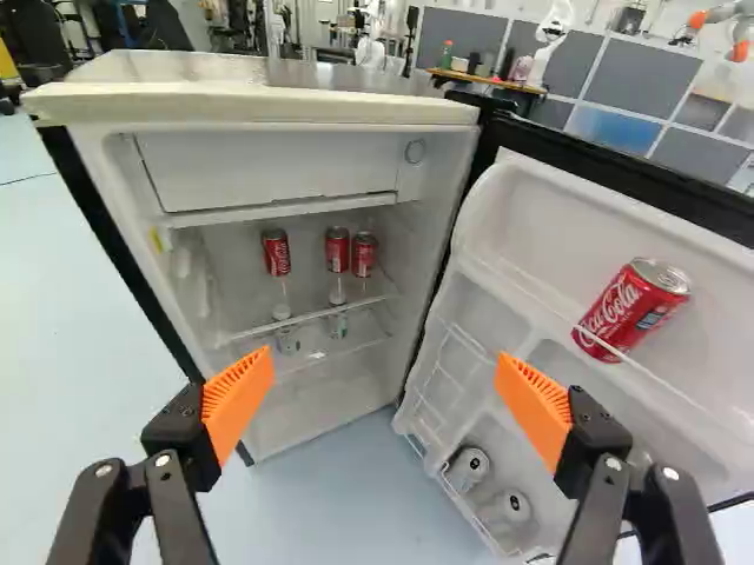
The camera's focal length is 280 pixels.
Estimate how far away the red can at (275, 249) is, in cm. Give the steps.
Actual span ≈ 10.6 cm
Endpoints: (273, 228), (279, 274)
Apparent span = √((279 - 273)² + (274 - 228)²) = 46 px
Depth = focal length × actual span / apparent span = 280 × 10.6 / 46 = 64.5 cm
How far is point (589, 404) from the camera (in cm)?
12.6
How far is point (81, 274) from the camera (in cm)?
108.6
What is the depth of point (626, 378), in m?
0.29
